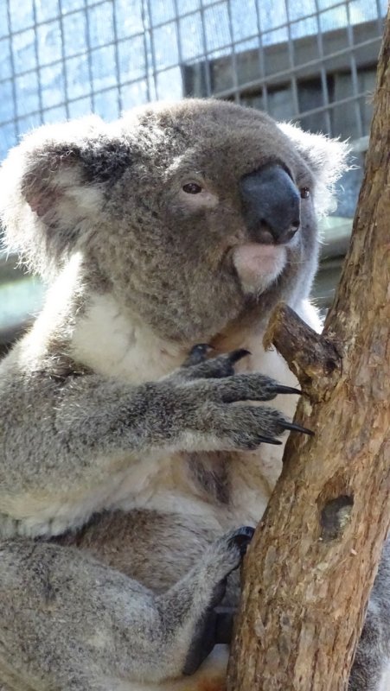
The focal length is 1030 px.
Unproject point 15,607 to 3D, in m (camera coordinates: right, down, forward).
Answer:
(-0.43, 0.63, 2.45)

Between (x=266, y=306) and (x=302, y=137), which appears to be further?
(x=302, y=137)

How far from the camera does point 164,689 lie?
2438mm

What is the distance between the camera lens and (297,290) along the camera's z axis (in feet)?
9.30

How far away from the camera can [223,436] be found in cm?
221

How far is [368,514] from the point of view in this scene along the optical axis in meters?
1.98

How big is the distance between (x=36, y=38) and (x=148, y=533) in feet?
11.3

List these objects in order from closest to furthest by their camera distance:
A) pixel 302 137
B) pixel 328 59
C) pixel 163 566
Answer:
1. pixel 163 566
2. pixel 302 137
3. pixel 328 59

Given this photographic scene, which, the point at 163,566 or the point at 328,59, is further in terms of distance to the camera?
the point at 328,59

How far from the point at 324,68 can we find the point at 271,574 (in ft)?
11.2

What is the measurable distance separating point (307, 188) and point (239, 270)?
0.49m

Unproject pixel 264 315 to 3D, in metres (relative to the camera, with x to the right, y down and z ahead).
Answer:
(0.18, -0.08, 2.74)

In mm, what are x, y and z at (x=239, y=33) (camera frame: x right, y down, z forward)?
(211, -1494, 4914)

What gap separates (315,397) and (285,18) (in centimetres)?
323

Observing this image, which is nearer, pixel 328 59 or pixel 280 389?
pixel 280 389

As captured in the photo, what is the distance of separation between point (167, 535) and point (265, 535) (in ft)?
1.92

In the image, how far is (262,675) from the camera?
203cm

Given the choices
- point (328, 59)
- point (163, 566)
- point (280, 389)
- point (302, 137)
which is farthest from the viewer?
point (328, 59)

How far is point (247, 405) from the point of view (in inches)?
87.3

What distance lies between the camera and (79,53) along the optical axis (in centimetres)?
516

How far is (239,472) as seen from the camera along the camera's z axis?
8.97ft

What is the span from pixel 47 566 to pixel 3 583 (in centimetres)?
11

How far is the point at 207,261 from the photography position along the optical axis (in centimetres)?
259
